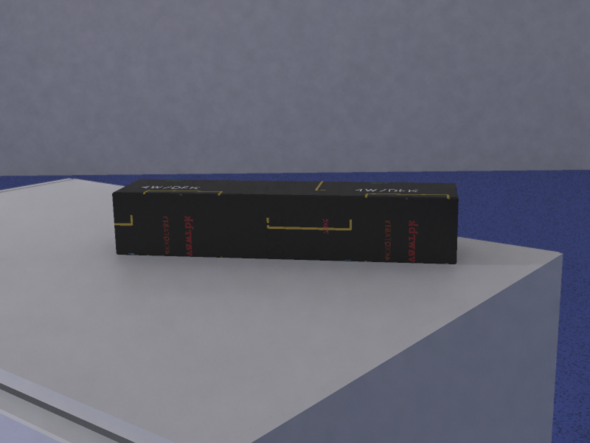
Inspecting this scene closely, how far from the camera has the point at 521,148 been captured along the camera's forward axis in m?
4.146

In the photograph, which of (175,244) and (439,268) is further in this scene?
(175,244)

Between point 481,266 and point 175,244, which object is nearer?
point 481,266

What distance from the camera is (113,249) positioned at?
0.500 metres

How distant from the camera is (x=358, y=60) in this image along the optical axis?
13.365 feet

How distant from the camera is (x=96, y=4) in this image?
4056 mm

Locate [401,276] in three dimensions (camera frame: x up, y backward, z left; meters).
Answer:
(-0.030, -0.435, -0.058)

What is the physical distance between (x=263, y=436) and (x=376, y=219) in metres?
0.215

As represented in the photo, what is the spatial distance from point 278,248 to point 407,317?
0.121m

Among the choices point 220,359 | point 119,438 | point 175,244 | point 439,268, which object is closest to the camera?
point 220,359

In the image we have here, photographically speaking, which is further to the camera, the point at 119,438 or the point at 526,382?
the point at 119,438

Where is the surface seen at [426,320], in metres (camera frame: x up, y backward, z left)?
(-0.046, -0.367, -0.061)

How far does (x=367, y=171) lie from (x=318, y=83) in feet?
1.728

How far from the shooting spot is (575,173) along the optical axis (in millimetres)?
4064

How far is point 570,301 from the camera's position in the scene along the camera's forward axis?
83.45 inches

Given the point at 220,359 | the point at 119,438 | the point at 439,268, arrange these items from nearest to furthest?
the point at 220,359
the point at 439,268
the point at 119,438

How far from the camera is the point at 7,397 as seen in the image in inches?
12.37

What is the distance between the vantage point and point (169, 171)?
423.9cm

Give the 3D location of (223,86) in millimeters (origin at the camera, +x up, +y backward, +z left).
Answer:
(700, -4128, 370)

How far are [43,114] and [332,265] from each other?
4.016 metres

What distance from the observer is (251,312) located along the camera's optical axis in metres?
0.381

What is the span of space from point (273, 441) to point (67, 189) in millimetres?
493

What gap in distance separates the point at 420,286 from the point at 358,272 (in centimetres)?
4.2
